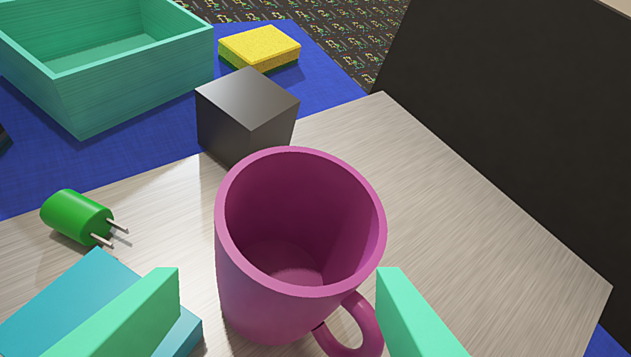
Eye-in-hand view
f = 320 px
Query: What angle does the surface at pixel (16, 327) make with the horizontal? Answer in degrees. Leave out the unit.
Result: 0
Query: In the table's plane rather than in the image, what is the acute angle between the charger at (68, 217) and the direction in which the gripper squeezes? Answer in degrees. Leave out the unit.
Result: 23
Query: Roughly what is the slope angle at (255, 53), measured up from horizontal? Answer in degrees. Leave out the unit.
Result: 0
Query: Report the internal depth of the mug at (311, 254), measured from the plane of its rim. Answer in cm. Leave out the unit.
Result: 9.6
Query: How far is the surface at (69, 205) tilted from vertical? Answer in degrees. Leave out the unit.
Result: 89
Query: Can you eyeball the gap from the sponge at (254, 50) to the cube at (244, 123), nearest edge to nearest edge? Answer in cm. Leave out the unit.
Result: 5.9
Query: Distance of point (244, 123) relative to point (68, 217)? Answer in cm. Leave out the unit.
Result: 12.5
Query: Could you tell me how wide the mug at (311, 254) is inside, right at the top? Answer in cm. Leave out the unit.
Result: 7.4
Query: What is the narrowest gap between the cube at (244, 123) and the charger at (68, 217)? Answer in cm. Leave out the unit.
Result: 9.3
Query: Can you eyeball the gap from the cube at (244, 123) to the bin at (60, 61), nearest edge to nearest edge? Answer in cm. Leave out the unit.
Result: 6.1
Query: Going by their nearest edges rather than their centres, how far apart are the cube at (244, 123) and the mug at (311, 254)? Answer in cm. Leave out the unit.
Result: 5.4
